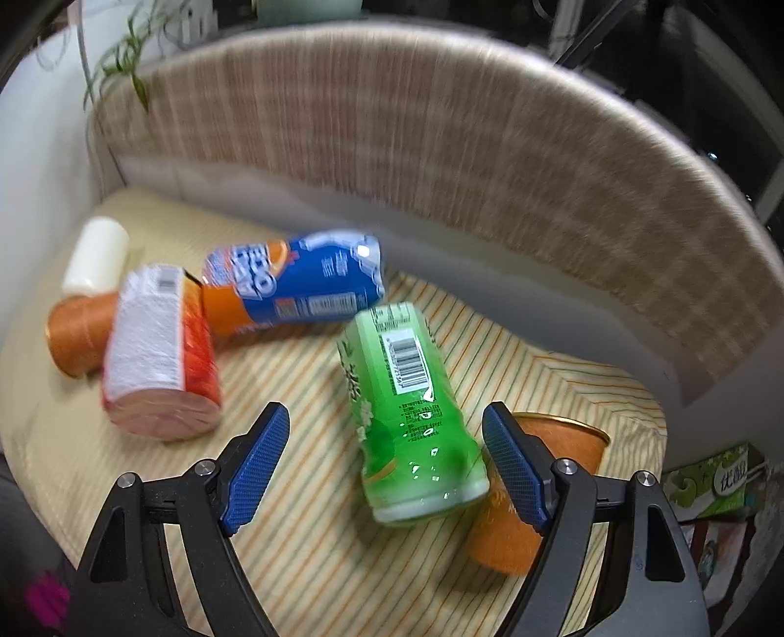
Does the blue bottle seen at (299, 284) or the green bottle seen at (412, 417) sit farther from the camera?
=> the blue bottle
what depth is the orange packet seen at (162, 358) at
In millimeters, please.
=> It's roughly 124 mm from the lens.
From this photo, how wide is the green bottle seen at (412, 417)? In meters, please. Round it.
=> It measures about 0.05 m.
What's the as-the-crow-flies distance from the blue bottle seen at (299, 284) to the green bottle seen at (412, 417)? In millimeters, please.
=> It comes to 103 mm.
